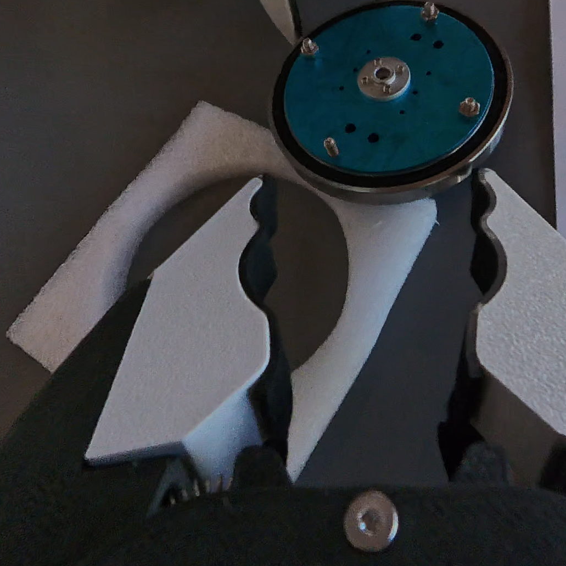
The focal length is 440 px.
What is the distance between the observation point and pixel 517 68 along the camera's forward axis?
0.534 ft

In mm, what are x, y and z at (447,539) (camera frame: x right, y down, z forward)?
(19, 28, 51)

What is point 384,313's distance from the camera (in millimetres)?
151

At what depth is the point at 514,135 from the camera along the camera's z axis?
15.6cm

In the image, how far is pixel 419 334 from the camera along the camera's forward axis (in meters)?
0.15

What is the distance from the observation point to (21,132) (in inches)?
9.91

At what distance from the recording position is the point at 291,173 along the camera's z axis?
179mm

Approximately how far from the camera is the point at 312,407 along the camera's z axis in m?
0.15

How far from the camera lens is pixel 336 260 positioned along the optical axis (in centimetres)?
17.0

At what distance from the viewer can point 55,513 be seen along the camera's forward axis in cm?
6.7
